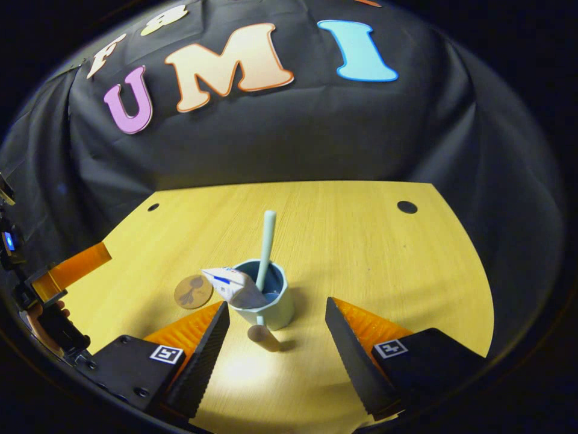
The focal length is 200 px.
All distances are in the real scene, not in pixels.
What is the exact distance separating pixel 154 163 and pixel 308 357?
32.56 inches

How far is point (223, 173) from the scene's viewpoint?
2.022 feet

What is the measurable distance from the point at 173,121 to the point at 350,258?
699 millimetres

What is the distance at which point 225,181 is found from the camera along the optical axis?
635 millimetres

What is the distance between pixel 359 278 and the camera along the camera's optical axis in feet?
0.89

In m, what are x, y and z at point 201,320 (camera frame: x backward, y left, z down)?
(-0.102, 0.057, 0.079)

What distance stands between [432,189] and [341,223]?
1.114 ft

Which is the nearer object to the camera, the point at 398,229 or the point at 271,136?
the point at 398,229

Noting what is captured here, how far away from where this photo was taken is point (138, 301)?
263 millimetres

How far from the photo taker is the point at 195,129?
524 mm

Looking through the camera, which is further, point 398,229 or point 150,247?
point 150,247

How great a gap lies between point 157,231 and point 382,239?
57.1 cm

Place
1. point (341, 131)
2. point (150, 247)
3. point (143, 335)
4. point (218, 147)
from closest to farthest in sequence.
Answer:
1. point (143, 335)
2. point (150, 247)
3. point (341, 131)
4. point (218, 147)

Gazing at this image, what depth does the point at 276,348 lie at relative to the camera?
179 mm

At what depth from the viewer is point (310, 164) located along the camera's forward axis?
0.56 m

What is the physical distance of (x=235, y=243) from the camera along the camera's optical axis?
38.5 centimetres

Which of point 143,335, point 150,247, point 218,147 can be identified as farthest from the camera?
point 218,147

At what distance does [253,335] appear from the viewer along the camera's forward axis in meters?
0.14

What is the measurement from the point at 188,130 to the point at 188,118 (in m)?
0.05

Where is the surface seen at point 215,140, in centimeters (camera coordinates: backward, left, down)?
(-54.7, 23.4, -28.2)

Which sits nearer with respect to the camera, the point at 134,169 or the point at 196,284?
the point at 196,284

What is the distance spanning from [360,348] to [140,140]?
875 millimetres

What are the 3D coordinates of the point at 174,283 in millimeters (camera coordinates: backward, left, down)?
(-306, 221, 145)
